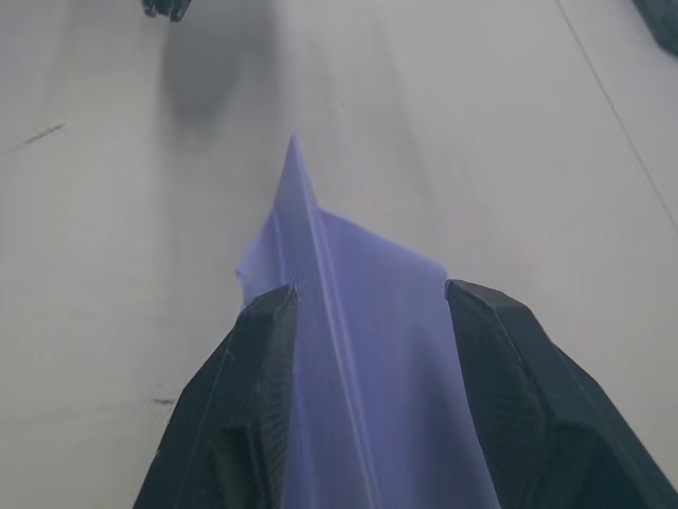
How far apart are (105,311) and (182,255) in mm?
32

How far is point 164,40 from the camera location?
0.200 meters

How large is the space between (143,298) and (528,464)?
12.4 centimetres

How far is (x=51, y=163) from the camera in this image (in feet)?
0.504

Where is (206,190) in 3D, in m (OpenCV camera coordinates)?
(-0.054, -0.025, 0.169)

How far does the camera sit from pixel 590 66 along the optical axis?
340 millimetres

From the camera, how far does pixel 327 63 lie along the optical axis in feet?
0.758

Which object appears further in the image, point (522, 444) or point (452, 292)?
point (452, 292)

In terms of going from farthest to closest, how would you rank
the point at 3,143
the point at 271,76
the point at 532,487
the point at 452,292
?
the point at 271,76, the point at 3,143, the point at 452,292, the point at 532,487

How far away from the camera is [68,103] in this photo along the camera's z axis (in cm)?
16.8

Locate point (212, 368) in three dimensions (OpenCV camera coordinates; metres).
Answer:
(-0.021, 0.019, 0.068)

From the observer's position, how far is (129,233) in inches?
5.91

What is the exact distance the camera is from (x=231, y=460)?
0.060 meters

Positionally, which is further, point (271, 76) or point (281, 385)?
point (271, 76)

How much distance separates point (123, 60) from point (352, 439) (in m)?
0.188

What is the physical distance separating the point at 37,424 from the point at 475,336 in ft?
0.398

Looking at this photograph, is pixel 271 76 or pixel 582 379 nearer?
pixel 582 379

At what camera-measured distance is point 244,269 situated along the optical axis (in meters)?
0.154

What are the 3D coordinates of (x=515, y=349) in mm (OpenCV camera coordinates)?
(29, 16, 67)

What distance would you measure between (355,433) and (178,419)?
0.048m

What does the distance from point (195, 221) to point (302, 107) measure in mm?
86

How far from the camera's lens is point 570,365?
0.211 feet

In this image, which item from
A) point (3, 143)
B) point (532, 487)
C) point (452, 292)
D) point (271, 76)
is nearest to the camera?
point (532, 487)
